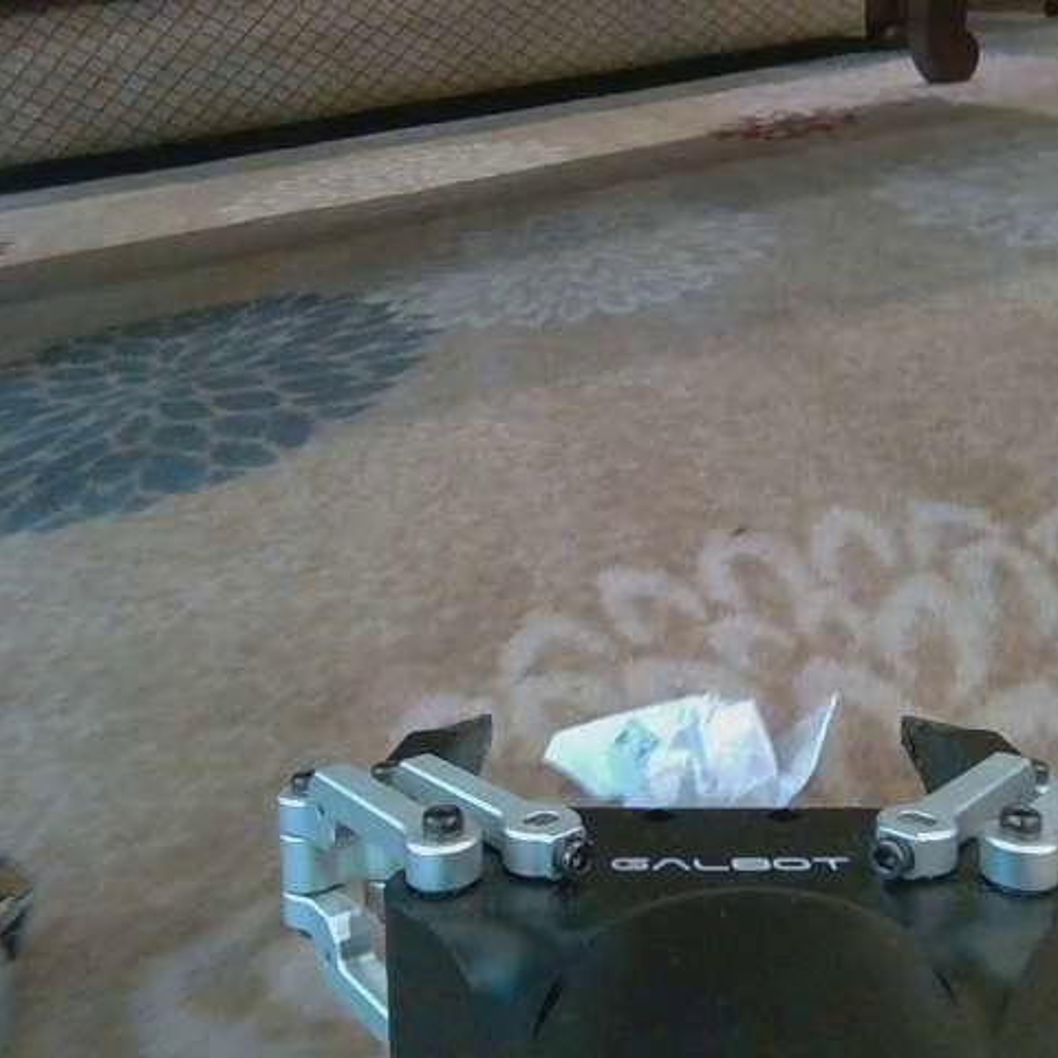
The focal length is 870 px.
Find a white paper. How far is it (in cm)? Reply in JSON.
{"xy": [699, 750], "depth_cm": 24.6}
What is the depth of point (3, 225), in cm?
118.4
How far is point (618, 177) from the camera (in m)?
0.981
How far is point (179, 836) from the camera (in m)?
0.262
